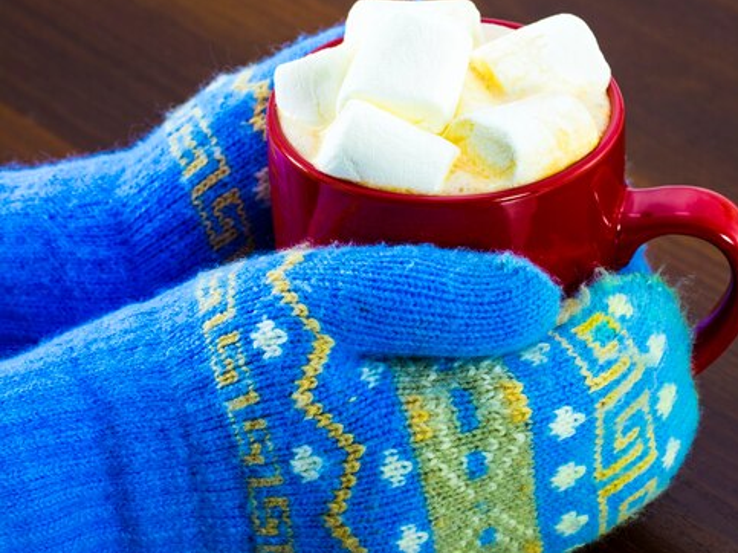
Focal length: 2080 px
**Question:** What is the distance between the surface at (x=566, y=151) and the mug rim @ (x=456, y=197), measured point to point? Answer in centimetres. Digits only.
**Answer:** 3.2

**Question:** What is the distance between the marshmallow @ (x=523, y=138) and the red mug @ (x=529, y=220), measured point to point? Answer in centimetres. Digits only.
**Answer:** 2.2

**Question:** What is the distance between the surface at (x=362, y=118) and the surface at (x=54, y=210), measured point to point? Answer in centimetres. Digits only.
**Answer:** 14.3

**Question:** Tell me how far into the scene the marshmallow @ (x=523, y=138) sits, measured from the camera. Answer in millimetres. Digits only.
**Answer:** 507

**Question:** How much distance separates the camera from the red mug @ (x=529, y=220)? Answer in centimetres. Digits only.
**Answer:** 51.6

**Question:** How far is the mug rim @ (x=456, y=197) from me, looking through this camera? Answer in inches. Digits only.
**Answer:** 20.0

